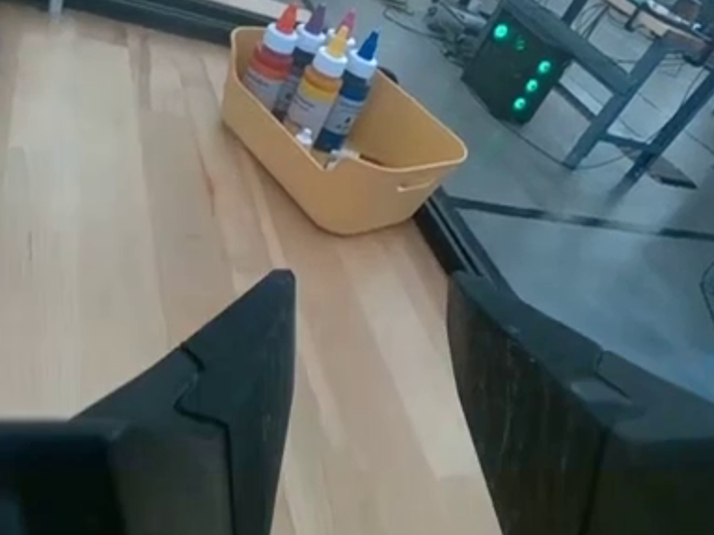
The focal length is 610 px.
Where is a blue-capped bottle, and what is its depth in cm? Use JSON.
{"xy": [364, 66], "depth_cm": 52.9}
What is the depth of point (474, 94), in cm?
361.3
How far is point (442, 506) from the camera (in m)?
0.329
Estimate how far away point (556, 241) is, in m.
2.574
